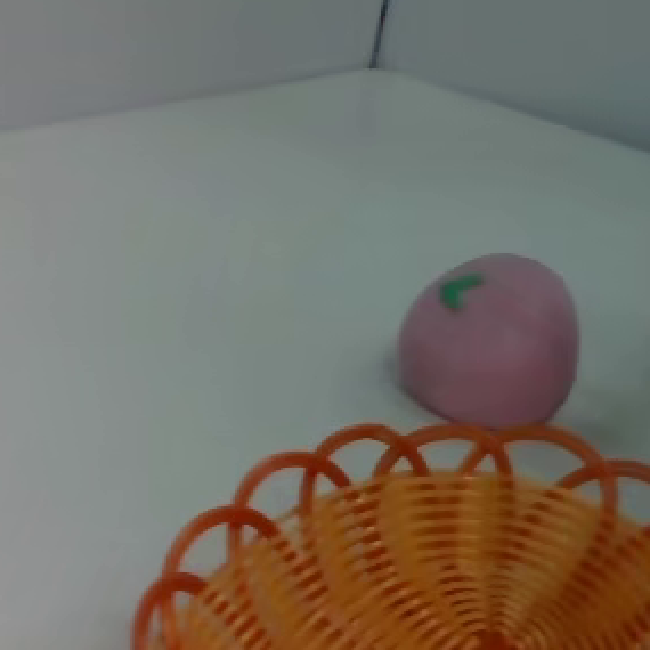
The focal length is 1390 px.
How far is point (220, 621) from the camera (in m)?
0.295
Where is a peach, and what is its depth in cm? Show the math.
Pixel: (486, 338)
Endpoints: (397, 340), (578, 340)
Size in pixels = 578 − 397 = 181 px
Physical size ≈ 6.0 cm
Depth = focal length × physical size / size in pixels = 1390 × 6.0 / 181 = 46.1 cm
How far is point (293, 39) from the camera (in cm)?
80.6
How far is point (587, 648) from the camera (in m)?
0.343
